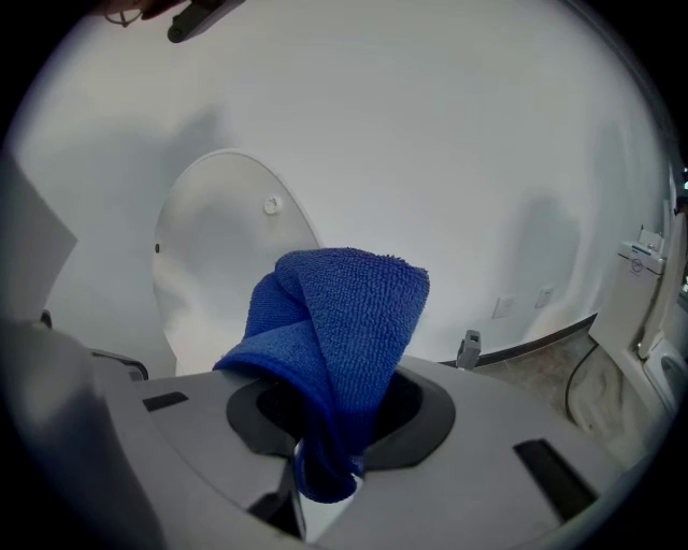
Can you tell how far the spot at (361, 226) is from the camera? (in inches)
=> It's 17.6 inches away.
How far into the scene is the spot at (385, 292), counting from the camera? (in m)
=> It's 0.070 meters away.
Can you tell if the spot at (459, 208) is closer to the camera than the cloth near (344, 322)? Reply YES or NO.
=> NO
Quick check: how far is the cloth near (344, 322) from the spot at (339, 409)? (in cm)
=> Estimated: 4.3 centimeters.
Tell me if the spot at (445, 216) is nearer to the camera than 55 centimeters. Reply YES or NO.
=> YES
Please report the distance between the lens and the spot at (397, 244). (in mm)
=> 451 millimeters or so.
